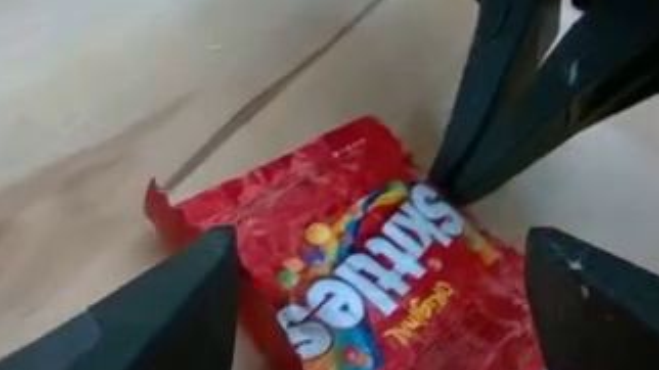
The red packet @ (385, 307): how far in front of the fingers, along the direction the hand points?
11 millimeters
